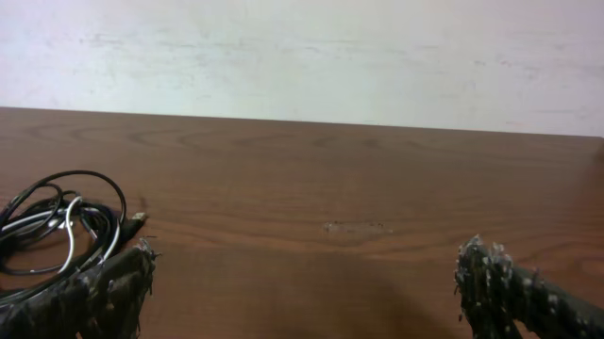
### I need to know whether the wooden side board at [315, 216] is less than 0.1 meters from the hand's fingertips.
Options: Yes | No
No

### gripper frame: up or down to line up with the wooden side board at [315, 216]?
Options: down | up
down

